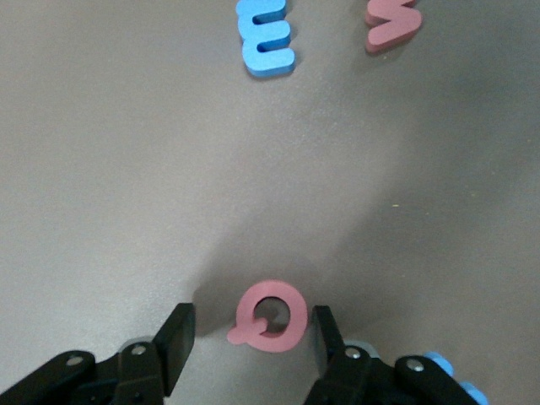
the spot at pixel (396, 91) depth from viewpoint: 15.5 cm
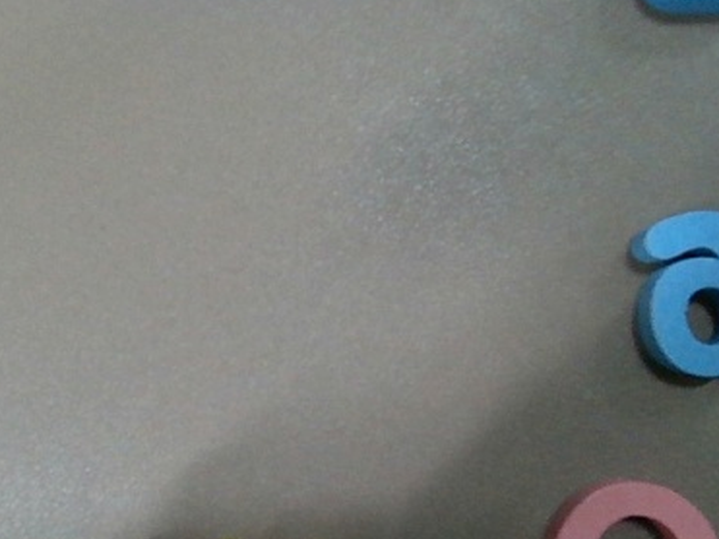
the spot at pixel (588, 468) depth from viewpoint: 15.6 cm
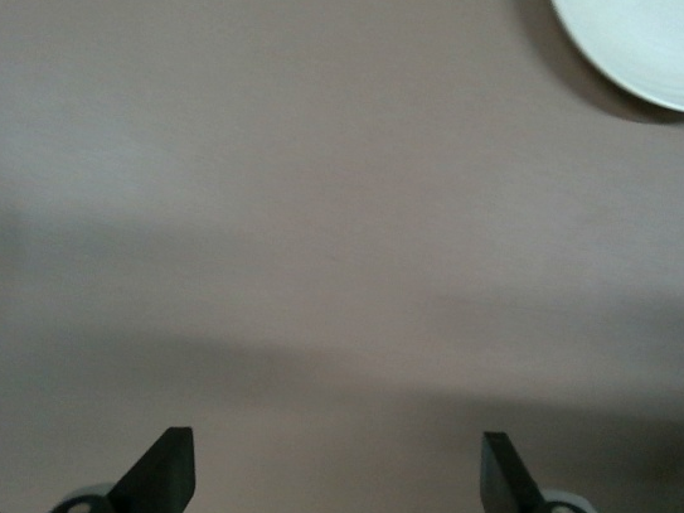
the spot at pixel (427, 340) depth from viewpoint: 29.5 cm
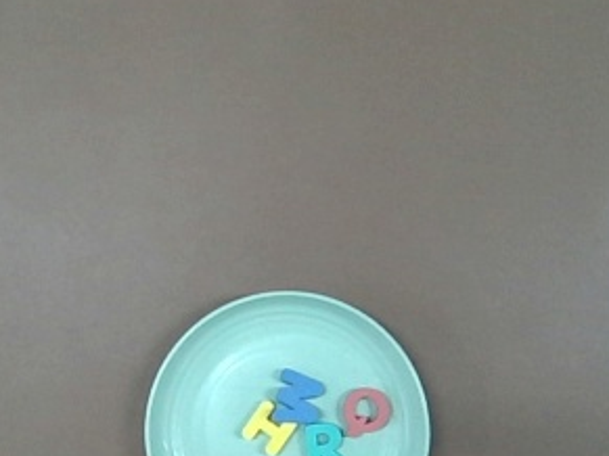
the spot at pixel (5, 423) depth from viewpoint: 57.2 cm
